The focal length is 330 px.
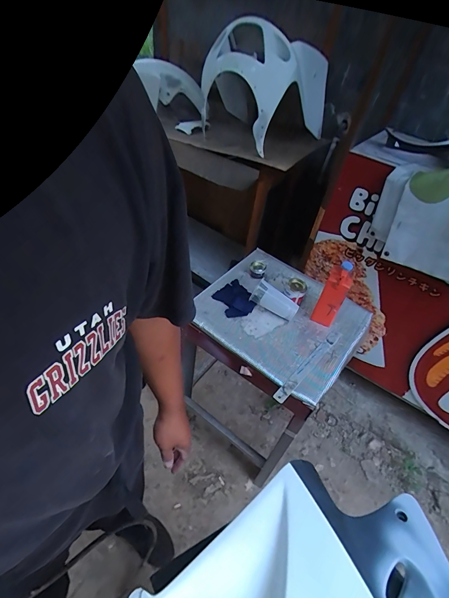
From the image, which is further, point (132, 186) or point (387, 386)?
point (387, 386)

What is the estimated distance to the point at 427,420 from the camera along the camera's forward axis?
1.544 metres

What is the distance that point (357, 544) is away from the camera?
1.908 ft

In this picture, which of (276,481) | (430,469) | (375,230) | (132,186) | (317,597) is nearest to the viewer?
(132,186)

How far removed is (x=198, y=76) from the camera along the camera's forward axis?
145.6 cm

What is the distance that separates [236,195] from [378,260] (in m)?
0.827

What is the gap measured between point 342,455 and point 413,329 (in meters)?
0.665

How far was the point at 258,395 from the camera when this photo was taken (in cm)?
168.5

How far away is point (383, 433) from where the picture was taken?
1.550m

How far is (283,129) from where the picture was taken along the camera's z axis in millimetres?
1237

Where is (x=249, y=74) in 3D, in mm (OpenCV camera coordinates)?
(87, -779, 1144)

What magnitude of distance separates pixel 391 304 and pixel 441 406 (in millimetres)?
478

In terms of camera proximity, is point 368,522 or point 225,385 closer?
point 368,522

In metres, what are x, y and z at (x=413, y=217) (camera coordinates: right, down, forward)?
(0.589, -0.255, 1.028)

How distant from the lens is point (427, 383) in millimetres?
1370

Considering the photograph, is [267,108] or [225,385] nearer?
[267,108]

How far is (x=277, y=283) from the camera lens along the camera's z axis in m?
1.196

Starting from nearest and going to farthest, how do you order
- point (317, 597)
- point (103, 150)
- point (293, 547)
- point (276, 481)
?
point (103, 150)
point (317, 597)
point (293, 547)
point (276, 481)

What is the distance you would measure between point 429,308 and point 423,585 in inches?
35.63

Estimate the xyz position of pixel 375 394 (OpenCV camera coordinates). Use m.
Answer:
(0.761, 0.479, 1.656)

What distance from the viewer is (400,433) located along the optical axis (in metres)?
1.548

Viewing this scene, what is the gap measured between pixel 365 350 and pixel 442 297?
41.2 cm

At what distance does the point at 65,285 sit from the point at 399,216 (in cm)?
108.7
